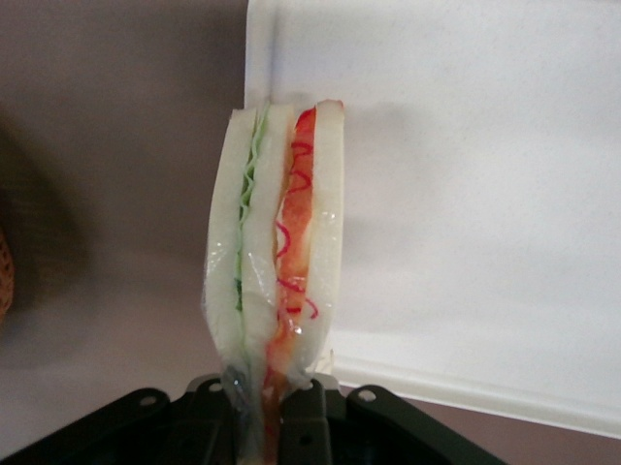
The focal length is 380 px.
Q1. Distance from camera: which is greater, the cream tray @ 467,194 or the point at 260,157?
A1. Comparing the point at 260,157 and the cream tray @ 467,194, the more distant object is the cream tray @ 467,194.

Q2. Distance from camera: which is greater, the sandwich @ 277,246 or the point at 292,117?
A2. Comparing the point at 292,117 and the sandwich @ 277,246, the more distant object is the point at 292,117.

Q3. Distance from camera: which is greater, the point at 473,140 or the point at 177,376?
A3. Comparing the point at 177,376 and the point at 473,140, the more distant object is the point at 177,376.

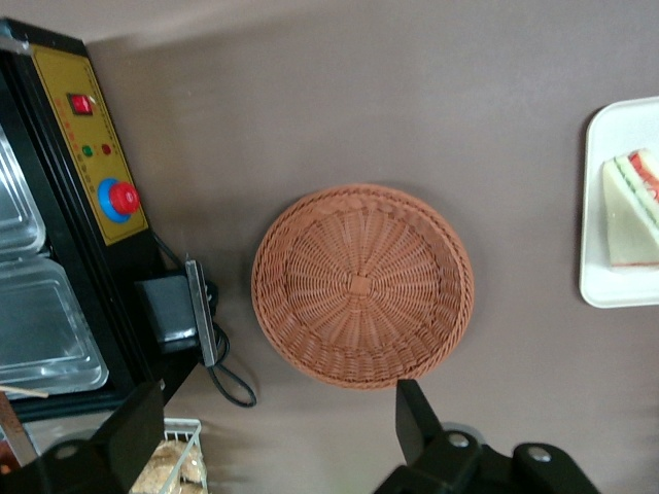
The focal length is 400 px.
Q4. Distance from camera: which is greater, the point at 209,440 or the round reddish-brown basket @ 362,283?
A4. Comparing the round reddish-brown basket @ 362,283 and the point at 209,440, the more distant object is the point at 209,440.

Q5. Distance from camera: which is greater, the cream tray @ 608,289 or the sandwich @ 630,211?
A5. Comparing the sandwich @ 630,211 and the cream tray @ 608,289, the more distant object is the cream tray.

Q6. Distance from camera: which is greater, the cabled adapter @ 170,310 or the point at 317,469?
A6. Comparing the point at 317,469 and the cabled adapter @ 170,310, the more distant object is the point at 317,469.

